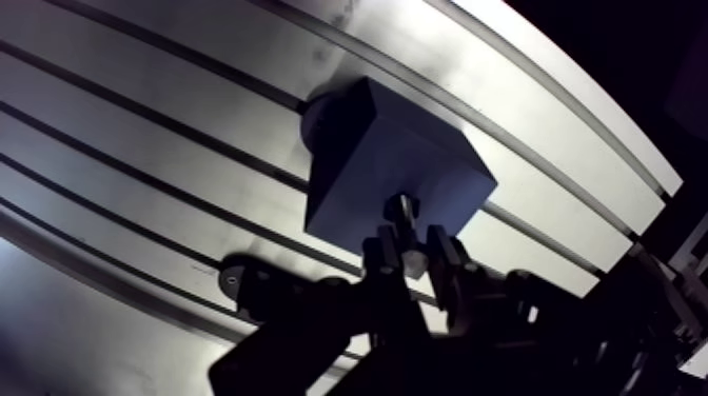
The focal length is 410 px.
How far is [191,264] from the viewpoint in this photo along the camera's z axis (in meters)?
0.316

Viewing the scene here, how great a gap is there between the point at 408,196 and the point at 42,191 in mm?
297

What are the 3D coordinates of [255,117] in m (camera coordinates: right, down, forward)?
(-0.053, -0.054, 0.250)

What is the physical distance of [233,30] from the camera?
22.0 cm

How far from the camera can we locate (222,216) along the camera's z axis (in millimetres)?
293

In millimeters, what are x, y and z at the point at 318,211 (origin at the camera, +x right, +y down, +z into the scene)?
(-10, 5, 203)

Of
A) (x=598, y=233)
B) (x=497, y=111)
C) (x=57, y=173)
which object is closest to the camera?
(x=497, y=111)

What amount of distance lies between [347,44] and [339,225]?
0.361 ft

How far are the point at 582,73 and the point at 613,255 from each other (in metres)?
0.188

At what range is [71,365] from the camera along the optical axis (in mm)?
392

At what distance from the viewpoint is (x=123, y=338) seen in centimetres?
35.3

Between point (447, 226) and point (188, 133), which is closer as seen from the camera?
point (447, 226)

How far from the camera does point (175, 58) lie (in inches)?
8.94

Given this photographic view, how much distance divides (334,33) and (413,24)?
0.047 m

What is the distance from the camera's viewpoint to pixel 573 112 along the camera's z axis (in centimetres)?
24.7

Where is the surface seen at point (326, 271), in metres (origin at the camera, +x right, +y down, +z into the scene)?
(-0.010, 0.055, 0.319)

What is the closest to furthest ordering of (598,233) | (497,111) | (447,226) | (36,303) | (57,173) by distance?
1. (447,226)
2. (497,111)
3. (57,173)
4. (598,233)
5. (36,303)

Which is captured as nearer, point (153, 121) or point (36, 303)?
point (153, 121)

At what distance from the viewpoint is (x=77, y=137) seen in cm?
25.3

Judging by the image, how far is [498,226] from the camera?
0.974 feet

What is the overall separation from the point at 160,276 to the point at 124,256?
0.036 meters

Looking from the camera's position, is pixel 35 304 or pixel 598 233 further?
pixel 35 304

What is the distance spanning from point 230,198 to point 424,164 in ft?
0.491
